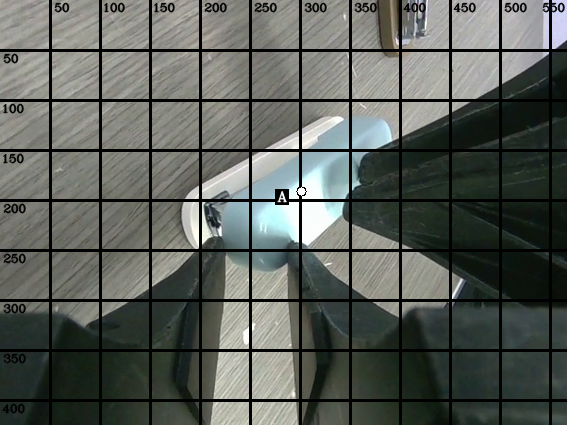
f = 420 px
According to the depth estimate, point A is 6.0 in from the camera.
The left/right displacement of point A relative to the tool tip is 0.7 in to the right.
